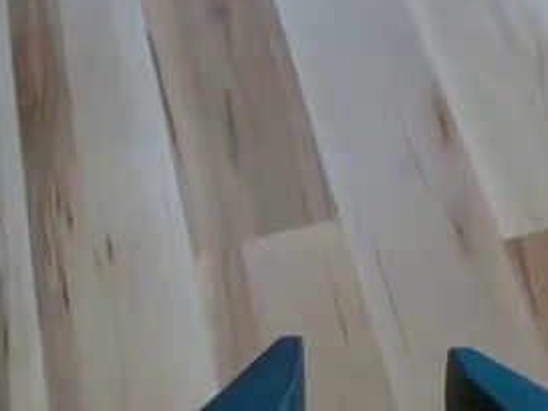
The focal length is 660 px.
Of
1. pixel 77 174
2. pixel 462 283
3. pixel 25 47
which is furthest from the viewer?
pixel 25 47

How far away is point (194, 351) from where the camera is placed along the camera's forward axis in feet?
0.579

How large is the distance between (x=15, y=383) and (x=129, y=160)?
0.235 feet

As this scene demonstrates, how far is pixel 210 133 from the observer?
0.207 m

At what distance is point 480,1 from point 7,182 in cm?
16.5

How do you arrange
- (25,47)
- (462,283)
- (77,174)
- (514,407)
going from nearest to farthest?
(514,407)
(462,283)
(77,174)
(25,47)

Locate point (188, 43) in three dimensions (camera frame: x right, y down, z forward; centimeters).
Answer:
(-2.8, -5.3, 22.3)

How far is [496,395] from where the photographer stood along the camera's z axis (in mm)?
81

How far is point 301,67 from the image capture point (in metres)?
0.216

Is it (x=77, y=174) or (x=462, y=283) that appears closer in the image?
(x=462, y=283)

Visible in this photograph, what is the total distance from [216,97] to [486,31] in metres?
0.093

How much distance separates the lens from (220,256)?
18.8 centimetres

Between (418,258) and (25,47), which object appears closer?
(418,258)

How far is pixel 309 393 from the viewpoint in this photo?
16.9cm

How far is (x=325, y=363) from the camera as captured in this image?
0.173 meters

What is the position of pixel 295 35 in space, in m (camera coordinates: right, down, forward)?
(0.008, -0.056, 0.222)

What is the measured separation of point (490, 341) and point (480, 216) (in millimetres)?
38

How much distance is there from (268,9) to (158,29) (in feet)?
0.124

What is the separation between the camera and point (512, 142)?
0.200 m

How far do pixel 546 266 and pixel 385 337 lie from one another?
5.2 cm

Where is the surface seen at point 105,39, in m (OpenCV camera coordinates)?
(-0.055, -0.054, 0.225)

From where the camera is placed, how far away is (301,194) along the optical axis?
196 mm

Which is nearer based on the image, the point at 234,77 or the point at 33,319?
the point at 33,319
